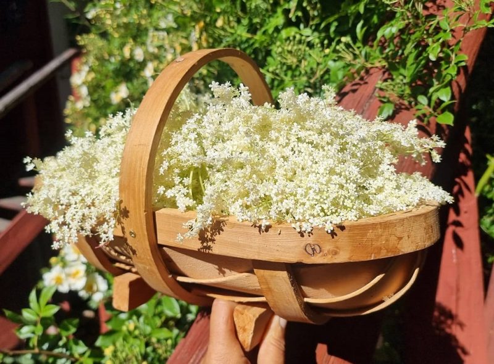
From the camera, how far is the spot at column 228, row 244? 46.3 cm
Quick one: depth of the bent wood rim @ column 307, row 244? 44.1 cm
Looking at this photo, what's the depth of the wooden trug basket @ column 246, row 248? 45.6 cm
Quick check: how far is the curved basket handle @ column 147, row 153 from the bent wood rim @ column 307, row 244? 14.8 cm
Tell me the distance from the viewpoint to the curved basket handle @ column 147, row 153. 46.5 cm
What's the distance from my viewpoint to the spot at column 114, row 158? 54.2 cm
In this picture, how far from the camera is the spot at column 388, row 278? 47.3 cm
